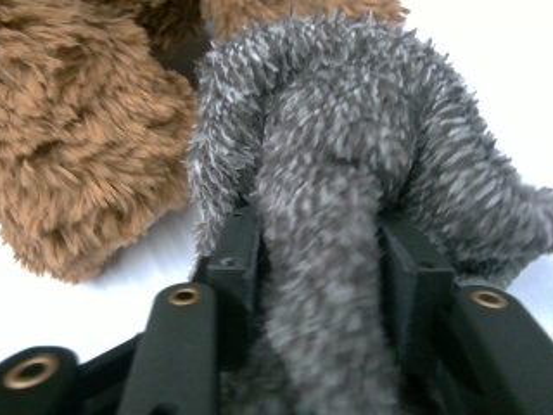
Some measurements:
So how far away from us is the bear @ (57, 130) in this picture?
5.4 inches.

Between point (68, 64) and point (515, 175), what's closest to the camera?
Point (515, 175).

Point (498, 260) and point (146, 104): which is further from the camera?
Point (146, 104).

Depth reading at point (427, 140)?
3.6 inches.

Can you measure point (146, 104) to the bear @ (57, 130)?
1.3 inches.

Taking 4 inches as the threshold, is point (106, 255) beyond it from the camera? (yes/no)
Yes.

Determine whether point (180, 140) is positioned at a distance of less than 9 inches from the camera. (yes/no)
Yes.

